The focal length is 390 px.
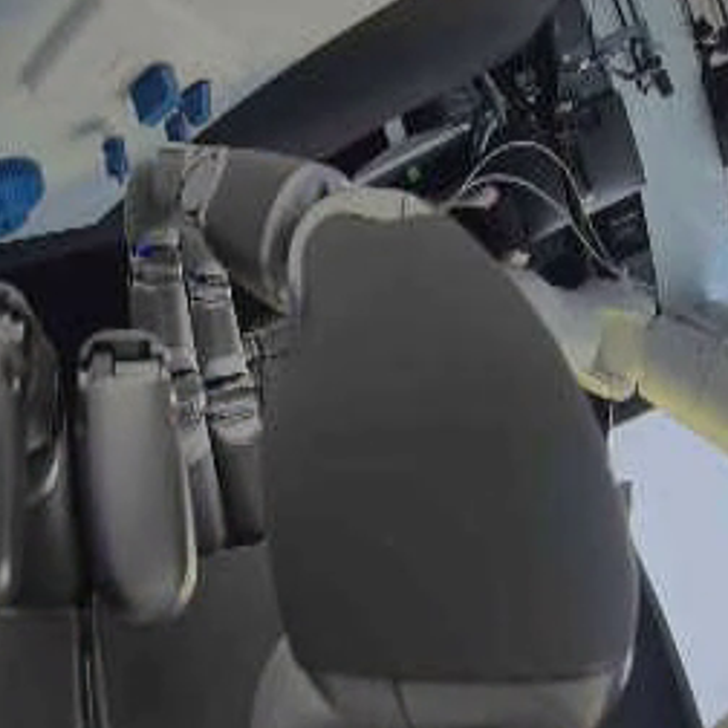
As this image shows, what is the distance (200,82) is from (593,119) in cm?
152.1

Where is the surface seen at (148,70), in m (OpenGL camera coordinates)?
(-0.099, 0.112, -0.143)

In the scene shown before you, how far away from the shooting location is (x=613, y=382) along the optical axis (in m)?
0.452

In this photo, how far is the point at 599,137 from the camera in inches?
47.71

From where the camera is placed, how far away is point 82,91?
0.422ft

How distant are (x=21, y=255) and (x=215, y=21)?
1.040 feet

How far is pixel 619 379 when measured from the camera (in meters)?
0.450

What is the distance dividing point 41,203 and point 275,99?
0.672 ft

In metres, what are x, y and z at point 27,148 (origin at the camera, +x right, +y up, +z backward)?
(-0.173, 0.088, -0.139)

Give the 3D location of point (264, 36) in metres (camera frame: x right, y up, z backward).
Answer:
(-0.051, 0.148, -0.182)

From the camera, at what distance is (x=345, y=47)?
26.1 centimetres

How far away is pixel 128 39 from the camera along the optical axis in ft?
0.387

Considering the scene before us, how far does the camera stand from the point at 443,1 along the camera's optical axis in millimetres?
253

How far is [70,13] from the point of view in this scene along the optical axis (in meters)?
0.087

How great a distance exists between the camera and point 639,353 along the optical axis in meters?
0.438
